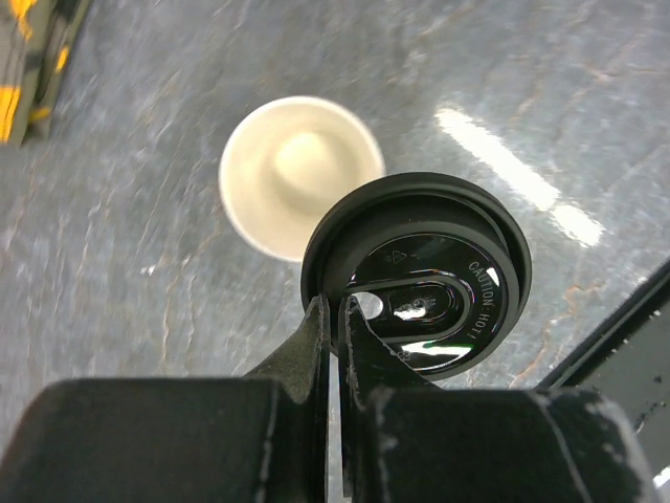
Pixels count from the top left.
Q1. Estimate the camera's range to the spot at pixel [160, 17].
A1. Estimated at 28.9 cm.

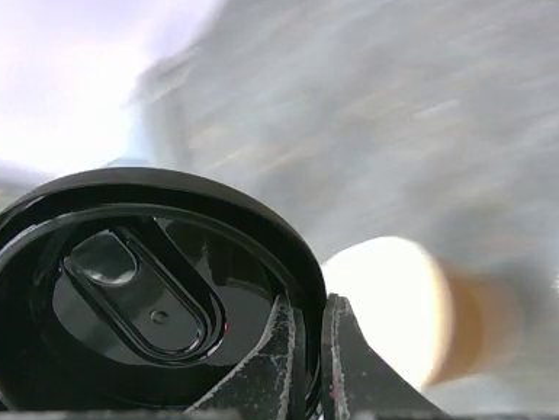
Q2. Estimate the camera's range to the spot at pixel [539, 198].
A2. Estimated at 33.9 cm.

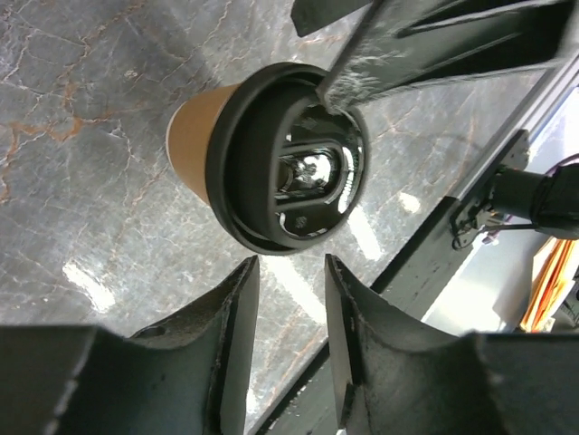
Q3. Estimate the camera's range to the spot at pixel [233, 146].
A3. Estimated at 13.9 cm.

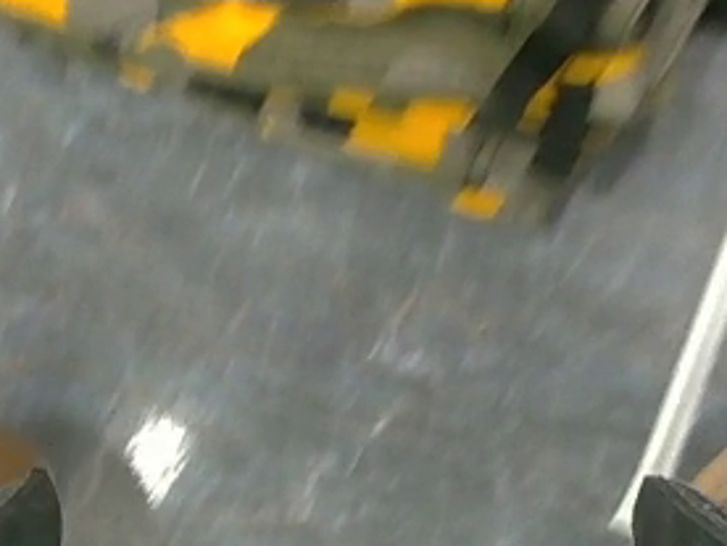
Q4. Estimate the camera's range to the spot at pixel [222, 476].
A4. Estimated at 41.8 cm.

